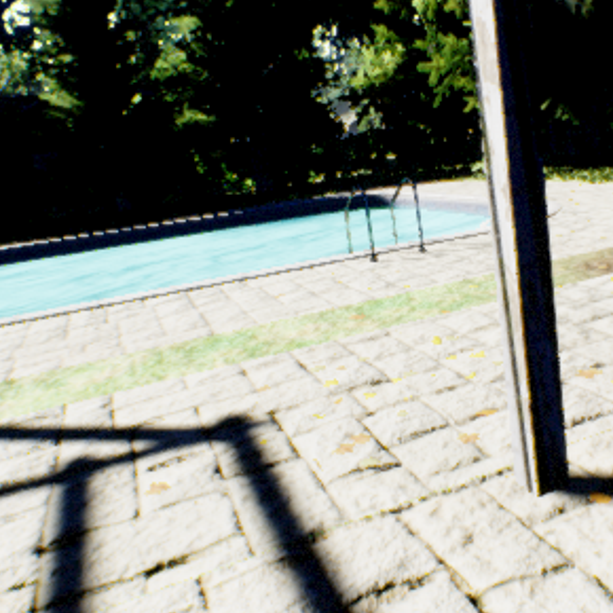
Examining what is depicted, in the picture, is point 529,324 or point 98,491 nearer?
point 529,324

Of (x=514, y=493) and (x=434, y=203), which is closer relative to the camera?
(x=514, y=493)

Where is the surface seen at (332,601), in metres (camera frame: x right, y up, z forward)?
(0.11, -0.97, 2.32)

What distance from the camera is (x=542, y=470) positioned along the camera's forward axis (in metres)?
2.63

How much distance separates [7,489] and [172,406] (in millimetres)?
1026

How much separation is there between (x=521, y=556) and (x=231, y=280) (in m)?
6.42

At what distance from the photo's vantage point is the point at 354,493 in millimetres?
2964

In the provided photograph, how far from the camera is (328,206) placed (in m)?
18.8

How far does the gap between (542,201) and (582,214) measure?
807 cm

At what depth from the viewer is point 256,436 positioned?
3757 millimetres

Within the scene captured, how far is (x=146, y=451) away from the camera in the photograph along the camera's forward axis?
12.6 ft

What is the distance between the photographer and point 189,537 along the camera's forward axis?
2.89 metres

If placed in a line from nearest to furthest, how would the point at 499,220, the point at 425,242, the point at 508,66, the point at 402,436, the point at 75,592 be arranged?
the point at 508,66, the point at 499,220, the point at 75,592, the point at 402,436, the point at 425,242

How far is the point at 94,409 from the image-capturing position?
184 inches

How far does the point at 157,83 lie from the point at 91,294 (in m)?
10.5

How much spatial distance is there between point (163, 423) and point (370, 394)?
1.22m

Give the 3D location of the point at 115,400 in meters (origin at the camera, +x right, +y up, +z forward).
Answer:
(-1.21, -0.60, 4.77)

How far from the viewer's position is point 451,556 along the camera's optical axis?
2.40 meters

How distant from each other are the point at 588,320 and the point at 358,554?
2965mm

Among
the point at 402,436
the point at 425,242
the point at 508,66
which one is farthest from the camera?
the point at 425,242

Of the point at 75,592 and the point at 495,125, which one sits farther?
the point at 75,592

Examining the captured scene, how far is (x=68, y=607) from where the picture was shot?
2604 millimetres

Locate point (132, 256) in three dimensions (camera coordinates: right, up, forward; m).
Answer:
(-4.21, 1.30, 17.89)
